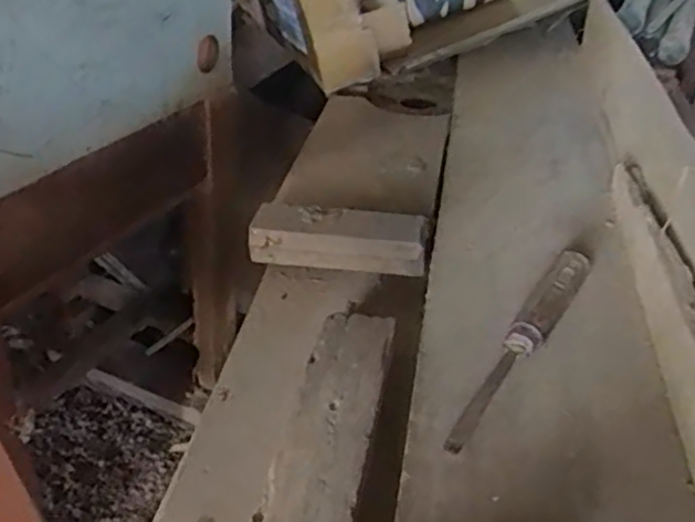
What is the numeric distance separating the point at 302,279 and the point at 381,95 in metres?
0.454

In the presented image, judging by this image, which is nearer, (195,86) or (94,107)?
(94,107)

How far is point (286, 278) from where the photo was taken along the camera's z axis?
0.713 meters

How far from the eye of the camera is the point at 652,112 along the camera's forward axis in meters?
0.735

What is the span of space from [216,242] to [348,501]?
3.004 feet

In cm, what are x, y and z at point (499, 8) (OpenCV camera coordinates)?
(25.6, -42.4, 118.5)

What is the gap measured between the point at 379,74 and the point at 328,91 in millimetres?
86

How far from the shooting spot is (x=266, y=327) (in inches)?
24.84

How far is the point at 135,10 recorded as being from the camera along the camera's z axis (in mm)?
848

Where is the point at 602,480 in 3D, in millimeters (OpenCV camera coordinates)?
(144, 124, 398)

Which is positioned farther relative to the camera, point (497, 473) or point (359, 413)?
point (359, 413)

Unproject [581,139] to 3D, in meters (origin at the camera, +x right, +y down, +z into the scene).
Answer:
(0.287, -0.148, 0.863)

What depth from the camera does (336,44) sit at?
3.209ft

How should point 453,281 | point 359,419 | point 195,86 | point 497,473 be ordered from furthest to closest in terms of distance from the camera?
point 195,86, point 453,281, point 359,419, point 497,473

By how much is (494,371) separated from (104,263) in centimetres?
113.4

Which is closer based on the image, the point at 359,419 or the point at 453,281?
the point at 359,419

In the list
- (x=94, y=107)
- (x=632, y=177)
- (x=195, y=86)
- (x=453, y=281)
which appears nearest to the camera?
(x=453, y=281)

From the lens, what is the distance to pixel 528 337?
47.1 centimetres

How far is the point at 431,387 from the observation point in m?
0.457

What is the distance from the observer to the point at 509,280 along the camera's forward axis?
1.805 ft

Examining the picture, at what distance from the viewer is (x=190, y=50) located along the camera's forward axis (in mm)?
992

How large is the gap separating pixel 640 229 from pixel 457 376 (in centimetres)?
22.5

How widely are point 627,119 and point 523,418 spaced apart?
49.4 cm
